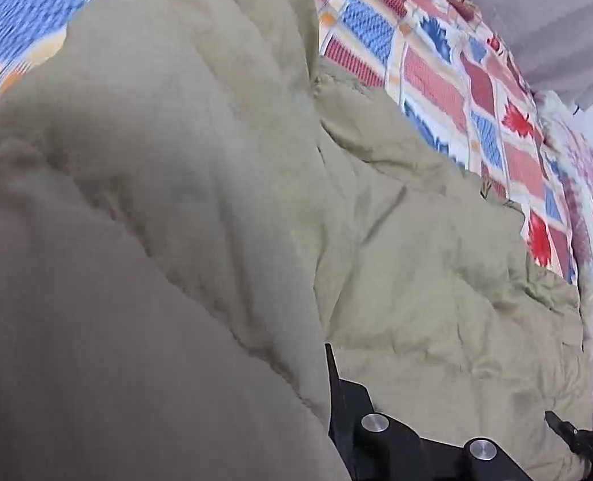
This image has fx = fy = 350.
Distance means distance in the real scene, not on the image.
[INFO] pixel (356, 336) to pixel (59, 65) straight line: 16.7 cm
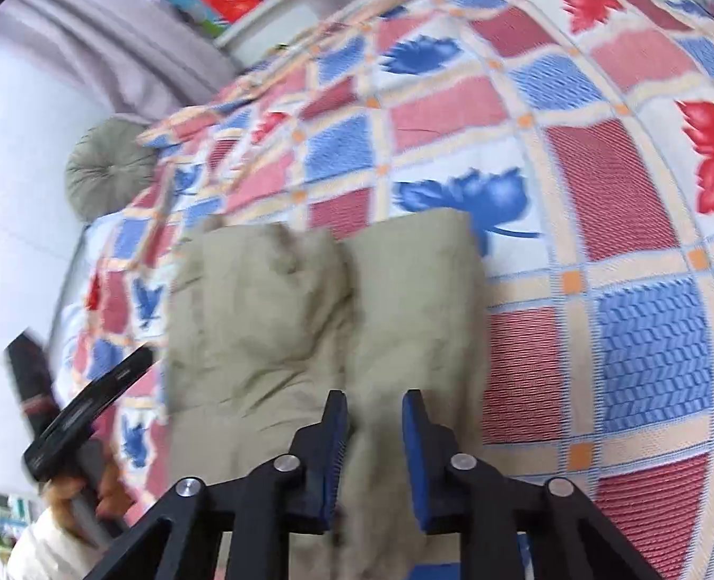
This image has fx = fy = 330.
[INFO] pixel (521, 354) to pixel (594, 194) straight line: 16.3 cm
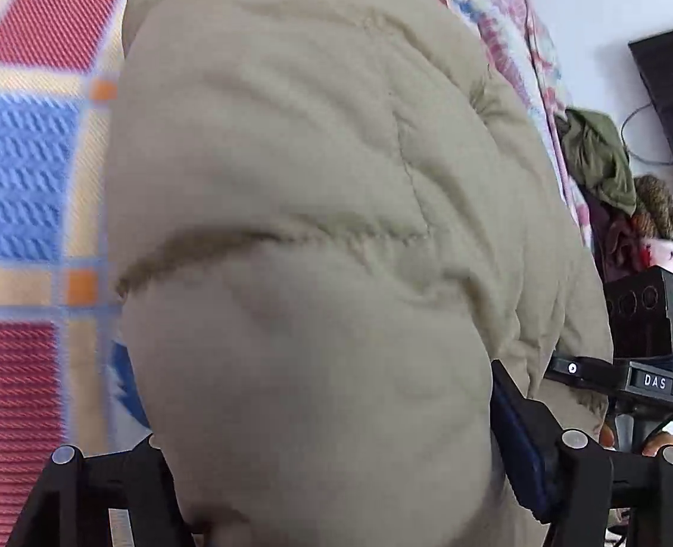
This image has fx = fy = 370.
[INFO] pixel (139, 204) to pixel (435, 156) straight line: 7.6 cm
